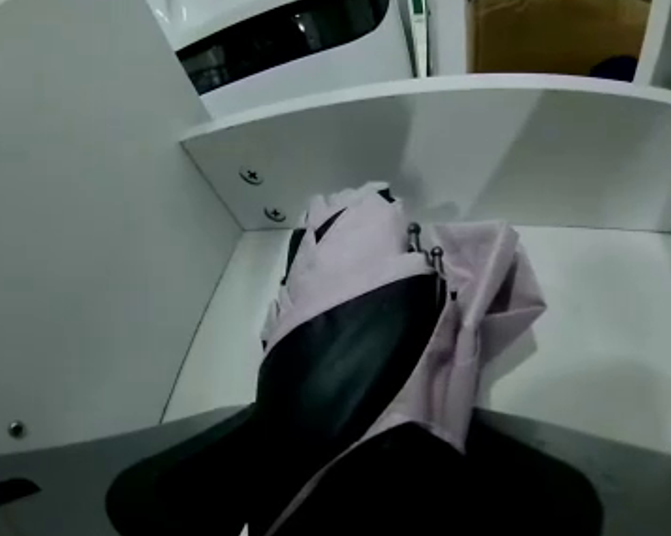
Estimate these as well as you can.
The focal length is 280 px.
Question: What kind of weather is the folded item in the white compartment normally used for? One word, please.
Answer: Rain

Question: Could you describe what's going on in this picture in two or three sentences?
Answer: A pale pinkish and black folded umbrella lies in a white compartment with screws visible in its panels. Dark gripper fingers reach in from the bottom of the view. Behind the compartment there is a white object with a dark glossy panel and something brown that looks like cardboard.

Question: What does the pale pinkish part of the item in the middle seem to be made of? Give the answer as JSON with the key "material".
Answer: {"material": "fabric"}

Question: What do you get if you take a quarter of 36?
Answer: A quarter of 36 is 9.

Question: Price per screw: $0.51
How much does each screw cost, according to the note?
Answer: $0.51 per screw

Question: Please report the distance between the lens and the point located at [485, 166].
Answer: Around 0.126 m

